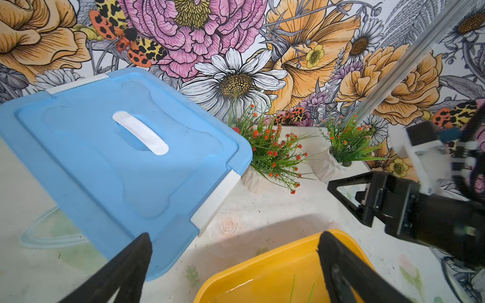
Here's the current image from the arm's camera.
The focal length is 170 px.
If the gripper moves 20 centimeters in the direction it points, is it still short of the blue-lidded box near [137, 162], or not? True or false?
False.
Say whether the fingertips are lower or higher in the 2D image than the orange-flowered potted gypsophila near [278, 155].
Lower.
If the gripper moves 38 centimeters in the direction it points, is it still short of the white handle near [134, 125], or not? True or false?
False.
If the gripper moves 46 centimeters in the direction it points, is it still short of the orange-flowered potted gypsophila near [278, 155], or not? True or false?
False.
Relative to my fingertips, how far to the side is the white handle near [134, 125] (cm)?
Left 16.6 centimeters.
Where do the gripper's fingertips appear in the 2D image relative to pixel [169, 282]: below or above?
Above.
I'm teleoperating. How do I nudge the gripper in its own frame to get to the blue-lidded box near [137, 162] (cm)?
Left 14.1 centimeters / down 3.9 centimeters / forward 14.3 centimeters.
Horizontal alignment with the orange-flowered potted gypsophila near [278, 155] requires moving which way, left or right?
Right.
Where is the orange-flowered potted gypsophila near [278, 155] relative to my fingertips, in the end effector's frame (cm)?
Right 9.0 centimeters / down 9.4 centimeters / forward 25.9 centimeters.
